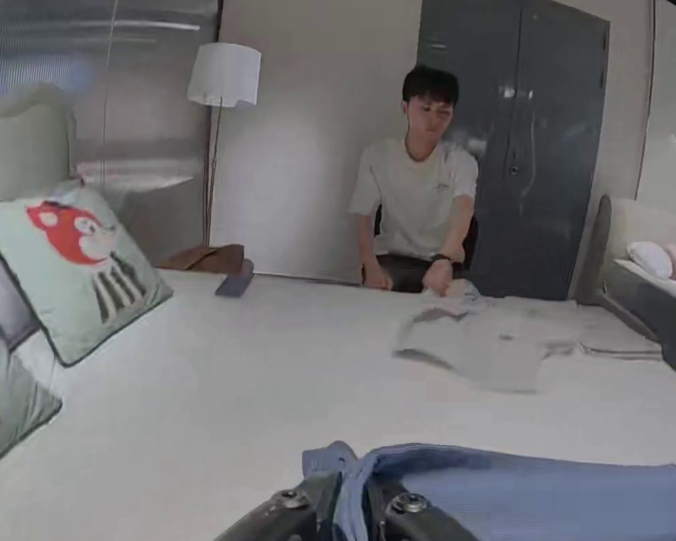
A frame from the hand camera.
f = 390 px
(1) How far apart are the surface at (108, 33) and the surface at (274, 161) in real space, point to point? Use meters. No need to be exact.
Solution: 1.42 meters
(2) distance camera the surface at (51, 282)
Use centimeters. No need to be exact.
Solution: 67 centimeters
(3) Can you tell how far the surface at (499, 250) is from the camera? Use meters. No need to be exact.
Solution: 2.71 meters
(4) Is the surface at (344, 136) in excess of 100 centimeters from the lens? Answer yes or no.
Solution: yes
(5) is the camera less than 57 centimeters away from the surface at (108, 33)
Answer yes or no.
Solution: no
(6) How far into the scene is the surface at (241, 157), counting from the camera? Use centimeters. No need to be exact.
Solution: 256 centimeters
